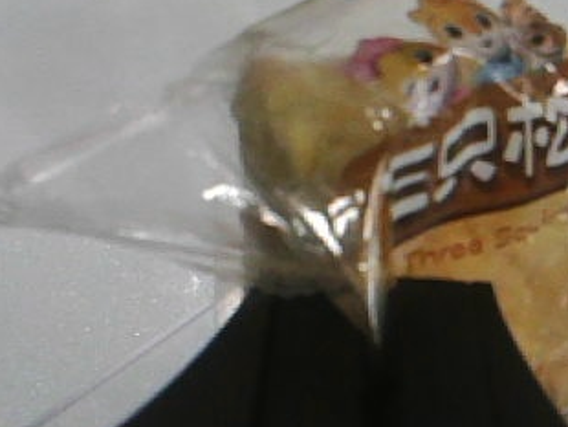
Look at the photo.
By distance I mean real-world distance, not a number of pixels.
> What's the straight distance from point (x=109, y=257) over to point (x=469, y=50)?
Roughly 25.7 centimeters.
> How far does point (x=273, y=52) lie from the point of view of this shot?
Roughly 12.7 centimeters from the viewpoint.
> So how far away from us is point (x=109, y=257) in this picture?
Point (x=109, y=257) sits about 36.2 centimeters away.
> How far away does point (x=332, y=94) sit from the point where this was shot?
That's 11.7 centimeters.
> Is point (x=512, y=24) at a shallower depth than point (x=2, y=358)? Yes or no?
yes
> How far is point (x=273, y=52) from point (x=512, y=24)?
Looks like 3.7 centimeters.
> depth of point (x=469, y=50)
Depth: 12.6 centimeters.
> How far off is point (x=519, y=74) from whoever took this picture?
It's about 12.6 centimeters away.
